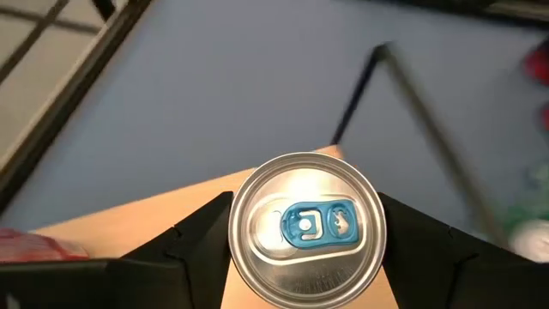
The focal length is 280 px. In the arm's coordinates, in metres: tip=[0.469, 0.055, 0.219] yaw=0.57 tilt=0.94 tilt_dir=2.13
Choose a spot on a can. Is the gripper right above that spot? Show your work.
Can: pixel (306, 225)
Going straight down, the gripper lands at: (303, 206)
Error right in the image ≈ 0.001 m
Error up in the image ≈ -0.008 m
Image right, in the arm's axes = (cos(yaw), sin(yaw)) = (cos(0.57), sin(0.57)) = (0.842, 0.540)
Image up, in the arm's axes = (-sin(yaw), cos(yaw)) = (-0.540, 0.842)
Move = error right × image right + error up × image up = 0.001 × (0.842, 0.540) + (-0.008) × (-0.540, 0.842) = (0.005, -0.006) m
Target = tip + move = (0.469, 0.055) + (0.005, -0.006) = (0.474, 0.049) m
Length of the move = √(0.005² + (-0.006)²) = 0.008 m
Lined up (within 0.02 m)? 0.008 < 0.02, so yes
